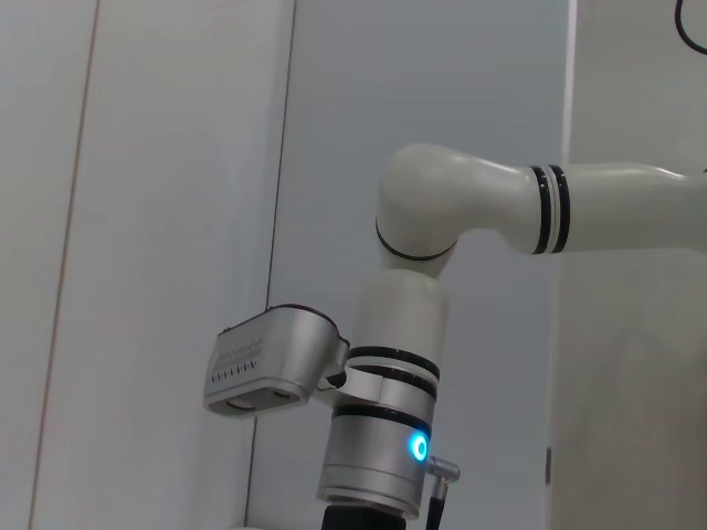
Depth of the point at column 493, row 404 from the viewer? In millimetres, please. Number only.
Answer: 850
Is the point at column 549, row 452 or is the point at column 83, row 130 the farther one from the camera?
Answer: point at column 549, row 452
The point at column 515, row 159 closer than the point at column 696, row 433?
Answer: yes
